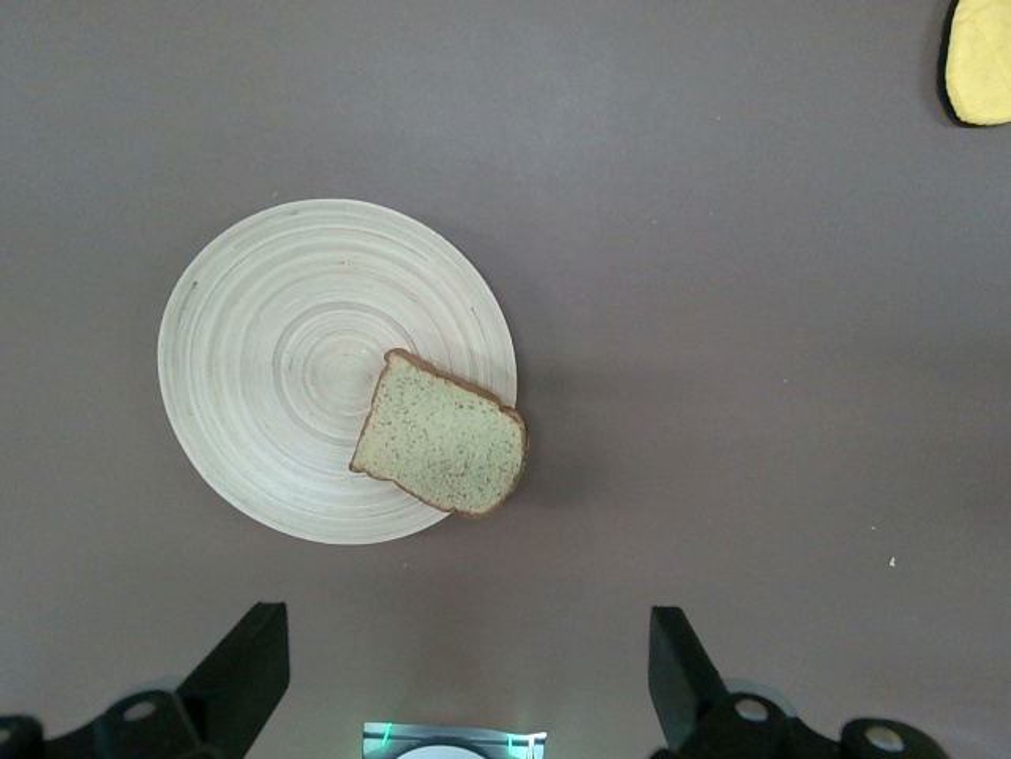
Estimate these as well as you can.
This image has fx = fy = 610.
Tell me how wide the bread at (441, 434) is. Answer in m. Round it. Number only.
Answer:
0.14
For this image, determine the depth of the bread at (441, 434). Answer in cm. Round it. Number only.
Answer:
51
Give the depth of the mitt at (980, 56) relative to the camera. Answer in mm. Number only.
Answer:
482
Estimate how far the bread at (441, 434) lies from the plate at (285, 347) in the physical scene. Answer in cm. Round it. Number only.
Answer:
16
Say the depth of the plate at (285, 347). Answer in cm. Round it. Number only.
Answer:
53
